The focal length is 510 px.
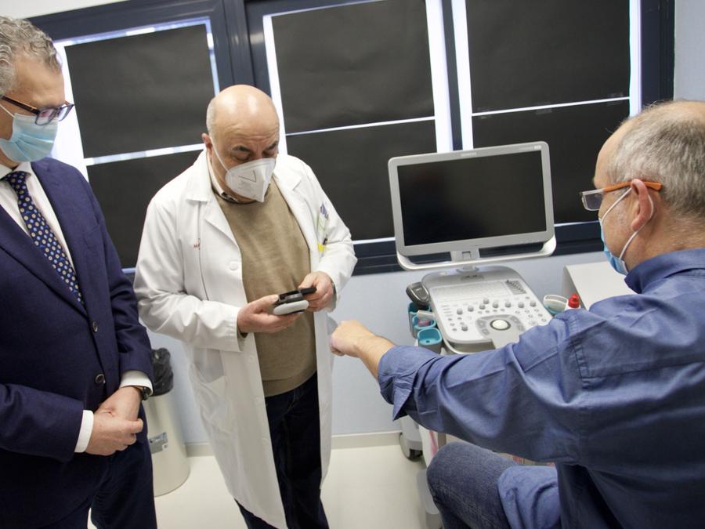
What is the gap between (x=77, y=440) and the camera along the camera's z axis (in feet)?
3.27

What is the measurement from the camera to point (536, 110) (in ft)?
7.20

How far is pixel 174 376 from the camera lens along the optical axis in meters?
2.40

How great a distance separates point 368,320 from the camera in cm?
236

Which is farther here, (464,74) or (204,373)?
(464,74)

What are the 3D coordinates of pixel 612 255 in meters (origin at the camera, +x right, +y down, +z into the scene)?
(0.48, -0.02, 0.97)

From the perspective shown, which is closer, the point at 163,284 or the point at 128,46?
the point at 163,284

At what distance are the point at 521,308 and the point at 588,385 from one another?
2.99 feet

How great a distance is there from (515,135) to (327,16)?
36.8 inches

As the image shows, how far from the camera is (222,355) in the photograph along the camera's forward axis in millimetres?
1390

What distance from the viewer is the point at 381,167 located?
2.24 meters

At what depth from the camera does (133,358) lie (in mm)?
1220

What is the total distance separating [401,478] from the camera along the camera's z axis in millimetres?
2244

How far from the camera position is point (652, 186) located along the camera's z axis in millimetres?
824

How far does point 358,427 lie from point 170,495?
92 centimetres

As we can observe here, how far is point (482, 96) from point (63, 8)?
1836mm

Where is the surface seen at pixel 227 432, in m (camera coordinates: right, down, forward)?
(-0.36, 0.48, 1.44)

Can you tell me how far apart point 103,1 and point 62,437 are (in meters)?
1.90

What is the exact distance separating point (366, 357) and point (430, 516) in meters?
1.12

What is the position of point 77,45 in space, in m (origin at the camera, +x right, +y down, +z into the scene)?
(-1.20, -0.96, 2.15)
